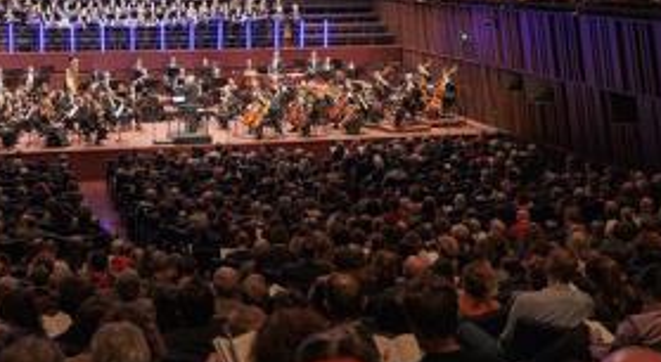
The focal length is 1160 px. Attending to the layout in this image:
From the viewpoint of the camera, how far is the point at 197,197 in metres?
13.4

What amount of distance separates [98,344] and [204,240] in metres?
6.39

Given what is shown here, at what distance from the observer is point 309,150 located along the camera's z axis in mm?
20526

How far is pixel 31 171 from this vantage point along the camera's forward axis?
1526 centimetres

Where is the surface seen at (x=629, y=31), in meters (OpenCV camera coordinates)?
(4.61, -2.32, 18.51)

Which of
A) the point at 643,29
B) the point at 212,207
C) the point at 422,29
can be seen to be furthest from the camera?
the point at 422,29

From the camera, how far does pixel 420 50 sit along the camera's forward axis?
2650 centimetres

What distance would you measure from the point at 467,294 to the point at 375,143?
14182 mm

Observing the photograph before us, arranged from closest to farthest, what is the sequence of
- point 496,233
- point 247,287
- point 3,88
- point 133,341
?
point 133,341 < point 247,287 < point 496,233 < point 3,88

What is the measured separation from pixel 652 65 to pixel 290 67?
9650 millimetres

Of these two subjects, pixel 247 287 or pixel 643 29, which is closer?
pixel 247 287

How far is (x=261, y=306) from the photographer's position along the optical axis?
246 inches

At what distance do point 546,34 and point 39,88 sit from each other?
9259 mm

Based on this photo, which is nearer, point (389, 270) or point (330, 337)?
point (330, 337)

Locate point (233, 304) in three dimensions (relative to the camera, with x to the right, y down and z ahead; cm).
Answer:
(-50, 64, 600)

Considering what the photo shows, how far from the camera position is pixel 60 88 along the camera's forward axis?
2254 cm

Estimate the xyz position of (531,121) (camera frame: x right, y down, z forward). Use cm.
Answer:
(374, -111, 2216)

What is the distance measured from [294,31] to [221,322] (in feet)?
70.7

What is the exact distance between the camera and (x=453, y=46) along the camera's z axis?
24.7 meters

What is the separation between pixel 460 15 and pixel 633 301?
18576 mm

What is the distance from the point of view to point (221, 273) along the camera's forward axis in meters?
6.59

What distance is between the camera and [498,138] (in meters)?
22.1

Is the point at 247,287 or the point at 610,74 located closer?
the point at 247,287
